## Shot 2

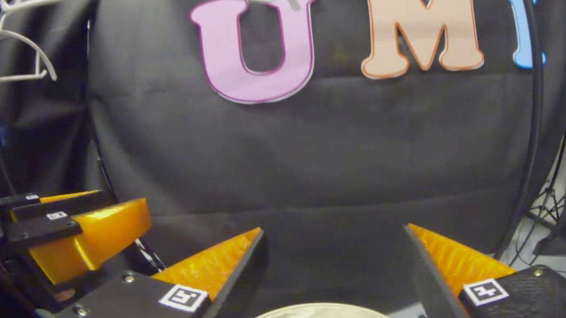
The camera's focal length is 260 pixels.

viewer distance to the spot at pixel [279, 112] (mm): 563
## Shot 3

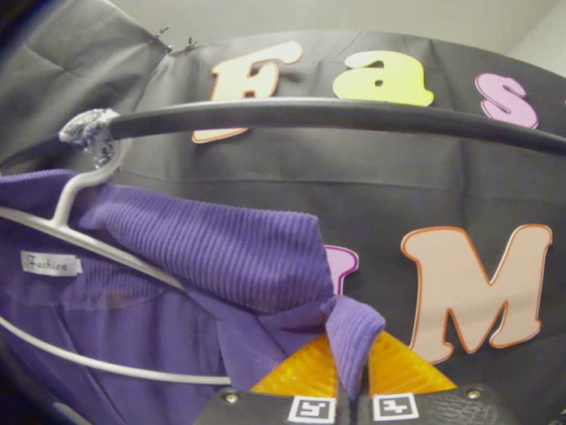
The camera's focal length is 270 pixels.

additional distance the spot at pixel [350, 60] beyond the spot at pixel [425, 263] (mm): 199
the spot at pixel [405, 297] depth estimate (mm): 374
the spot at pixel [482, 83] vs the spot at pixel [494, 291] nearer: spot at pixel [494, 291]
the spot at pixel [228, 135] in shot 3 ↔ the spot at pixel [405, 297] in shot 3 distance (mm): 505
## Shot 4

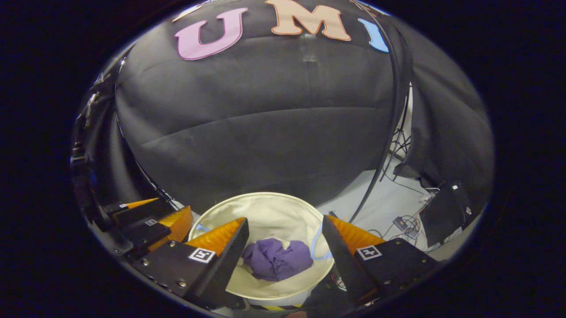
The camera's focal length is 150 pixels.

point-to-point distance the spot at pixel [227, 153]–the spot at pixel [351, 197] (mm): 1060
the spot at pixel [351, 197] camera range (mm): 1097
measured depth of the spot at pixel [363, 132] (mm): 610
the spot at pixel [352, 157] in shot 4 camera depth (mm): 709
